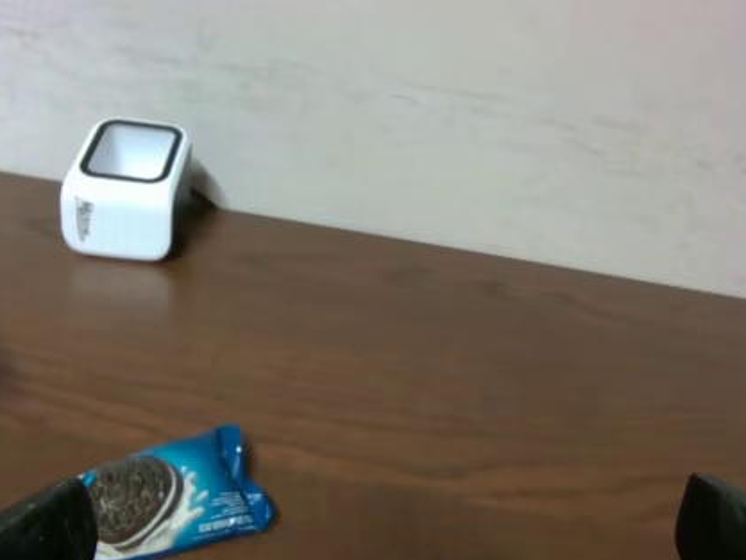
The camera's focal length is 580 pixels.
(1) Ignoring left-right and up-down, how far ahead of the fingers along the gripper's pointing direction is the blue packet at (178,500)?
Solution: 12.7 cm
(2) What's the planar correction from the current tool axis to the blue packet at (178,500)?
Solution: left by 8.9 cm and down by 10.7 cm
